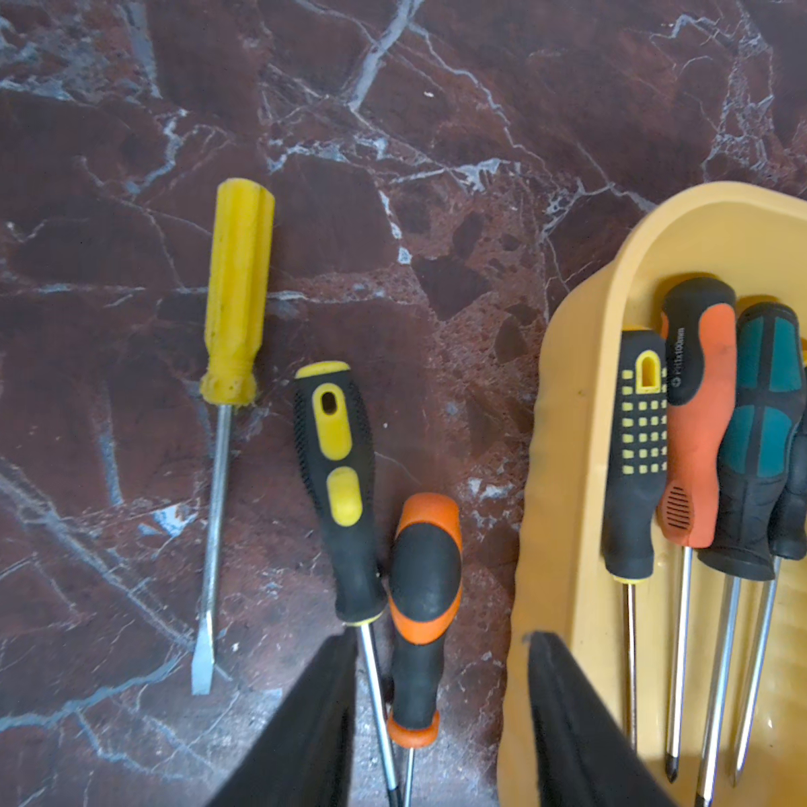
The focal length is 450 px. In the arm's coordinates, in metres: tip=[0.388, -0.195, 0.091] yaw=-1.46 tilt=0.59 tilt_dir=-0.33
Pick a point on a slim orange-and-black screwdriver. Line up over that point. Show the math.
Slim orange-and-black screwdriver: pixel (424, 594)
Spot straight below the gripper: (390, 570)
Gap right in the picture: about 0.010 m
Gap up in the picture: about -0.006 m
Picture right, in the arm's axes = (cos(yaw), sin(yaw)) = (cos(-1.46), sin(-1.46)) = (0.111, -0.994)
Picture up, in the arm's axes = (-sin(yaw), cos(yaw)) = (0.994, 0.111)
Move = gap right * picture right + gap up * picture up = 0.010 * (0.111, -0.994) + (-0.006) * (0.994, 0.111) = (-0.005, -0.011) m
Goal = tip + move = (0.388, -0.195) + (-0.005, -0.011) = (0.383, -0.206) m
Distance to move = sqrt((-0.005)^2 + (-0.011)^2) = 0.012 m
Lined up to begin with (within 0.02 m)? 0.012 < 0.02, so yes
